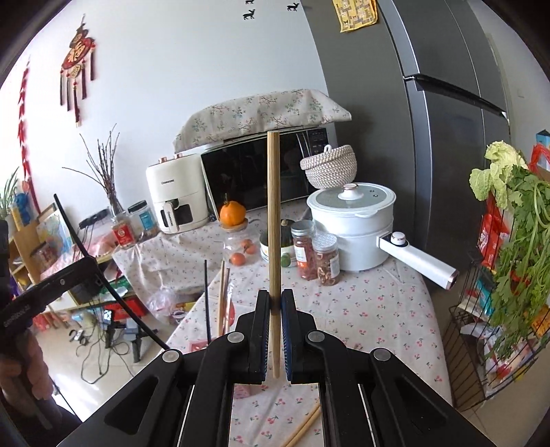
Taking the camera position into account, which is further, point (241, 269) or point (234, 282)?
point (241, 269)

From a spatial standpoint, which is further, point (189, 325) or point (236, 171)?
point (236, 171)

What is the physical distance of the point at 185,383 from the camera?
2.43 inches

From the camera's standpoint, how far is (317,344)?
75mm

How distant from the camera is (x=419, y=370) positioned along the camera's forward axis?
0.248 m

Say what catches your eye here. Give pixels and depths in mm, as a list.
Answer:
- wooden chopstick (273, 213): 109 mm
- long handle (421, 262): 350 mm

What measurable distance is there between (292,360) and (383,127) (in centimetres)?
76.9

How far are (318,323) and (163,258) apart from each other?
2.179 ft

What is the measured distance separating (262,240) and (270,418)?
0.463 m

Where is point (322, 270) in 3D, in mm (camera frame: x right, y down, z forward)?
(108, 66, 489)

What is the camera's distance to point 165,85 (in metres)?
0.699

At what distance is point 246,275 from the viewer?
61.0cm

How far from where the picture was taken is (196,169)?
2.436ft

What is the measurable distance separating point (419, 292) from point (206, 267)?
0.715 metres

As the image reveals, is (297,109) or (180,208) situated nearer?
(297,109)

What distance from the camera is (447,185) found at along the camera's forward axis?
0.484 meters

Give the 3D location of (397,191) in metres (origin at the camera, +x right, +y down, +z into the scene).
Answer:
(0.421, -0.176, 0.638)

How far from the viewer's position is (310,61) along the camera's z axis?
2.503 feet
